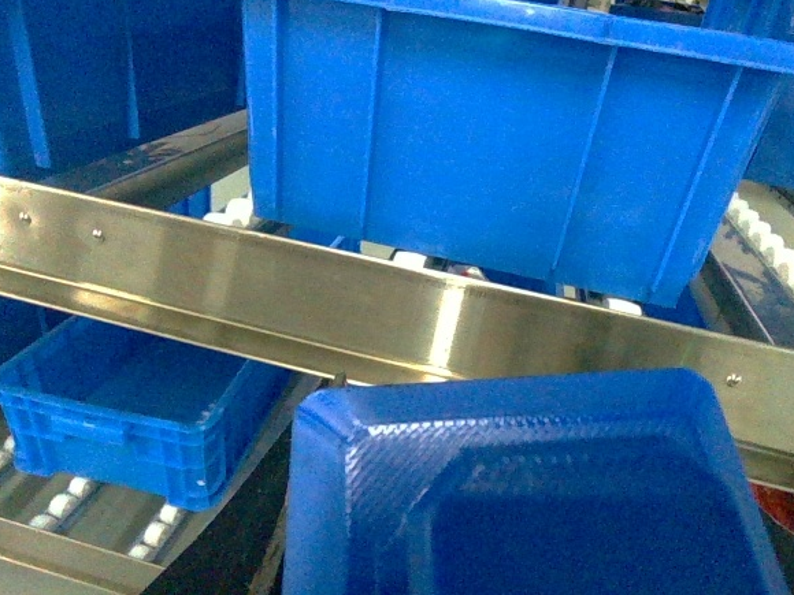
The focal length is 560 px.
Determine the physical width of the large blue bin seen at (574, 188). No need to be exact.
16 cm
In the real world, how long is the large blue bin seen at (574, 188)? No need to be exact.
31 cm
